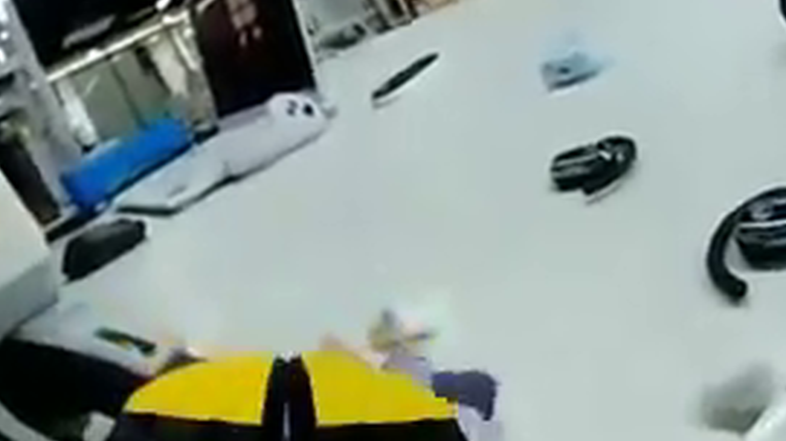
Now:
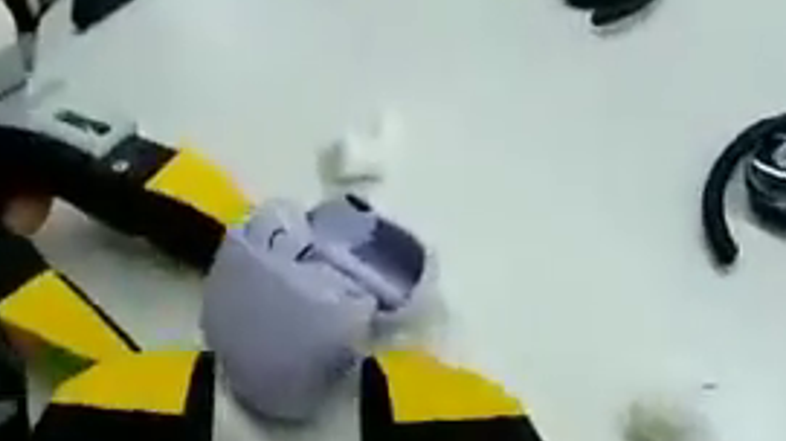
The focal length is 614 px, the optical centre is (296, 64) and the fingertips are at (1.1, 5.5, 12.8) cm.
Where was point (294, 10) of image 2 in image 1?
[307, 241]
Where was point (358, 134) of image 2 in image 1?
[403, 304]
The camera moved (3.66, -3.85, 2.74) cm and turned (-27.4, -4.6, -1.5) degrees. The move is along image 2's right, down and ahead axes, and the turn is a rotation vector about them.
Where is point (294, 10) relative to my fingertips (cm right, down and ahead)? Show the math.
In image 1: (307, 241)
Lens distortion: too large to triangulate
Depth ≈ 34.1 cm
Right of the camera = (x − centre x) × depth ÷ focal length = (294 − 296) × 34.1 ÷ 614 = -0.1 cm
Down from the camera = (y − centre y) × depth ÷ focal length = (10 − 64) × 34.1 ÷ 614 = -3.0 cm
From the fingertips = (right, down, depth) − fingertips = (-0.1, -3.0, 34.1) − (1.1, 5.5, 12.8) = (-1.2, -8.5, 21.3) cm
Is that point where the fingertips would close? no
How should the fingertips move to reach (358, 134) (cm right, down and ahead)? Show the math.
In image 1: (403, 304)
Lens distortion: too large to triangulate
Depth ≈ 19.8 cm
Right of the camera = (x − centre x) × depth ÷ focal length = (358 − 296) × 19.8 ÷ 614 = 2.0 cm
Down from the camera = (y − centre y) × depth ÷ focal length = (134 − 64) × 19.8 ÷ 614 = 2.3 cm
From the fingertips = (right, down, depth) − fingertips = (2.0, 2.3, 19.8) − (1.1, 5.5, 12.8) = (0.9, -3.2, 7.0) cm
Is that point where the fingertips would close? no
